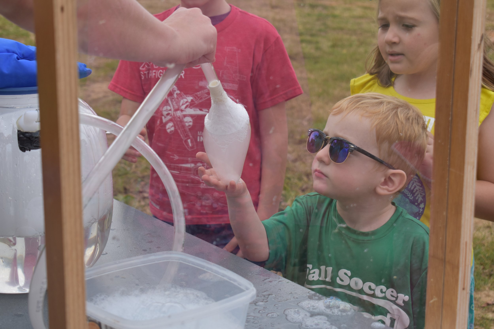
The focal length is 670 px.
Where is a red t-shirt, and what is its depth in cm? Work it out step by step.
Location: (190, 103)
Edges: (157, 217), (258, 17)
Apparent size = √((258 − 157)² + (217 − 17)²) = 224 px
Real size ≈ 47.2 cm
Depth = focal length × real size / apparent size = 670 × 47.2 / 224 = 141.2 cm
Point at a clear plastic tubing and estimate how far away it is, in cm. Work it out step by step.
Location: (130, 132)
Edges: (82, 205), (179, 65)
Apparent size = √((179 − 82)² + (205 − 65)²) = 170 px
Real size ≈ 26.9 cm
Depth = focal length × real size / apparent size = 670 × 26.9 / 170 = 106.0 cm
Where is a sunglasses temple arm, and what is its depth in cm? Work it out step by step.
Location: (374, 157)
Edges: (355, 147), (394, 168)
Apparent size = √((394 − 355)² + (168 − 147)²) = 44 px
Real size ≈ 9.1 cm
Depth = focal length × real size / apparent size = 670 × 9.1 / 44 = 138.6 cm
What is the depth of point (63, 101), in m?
0.92
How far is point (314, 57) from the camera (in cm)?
154.5
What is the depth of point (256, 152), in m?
1.40
